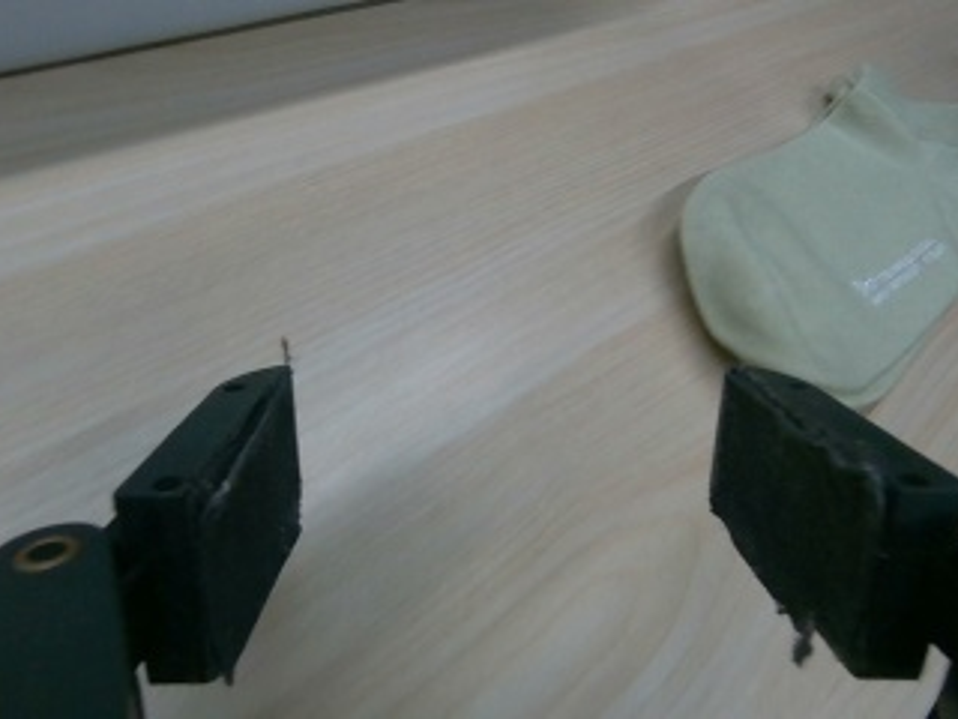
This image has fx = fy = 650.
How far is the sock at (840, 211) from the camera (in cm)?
22.5
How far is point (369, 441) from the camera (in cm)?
14.1
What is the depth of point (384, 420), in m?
0.144
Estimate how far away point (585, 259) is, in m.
0.185
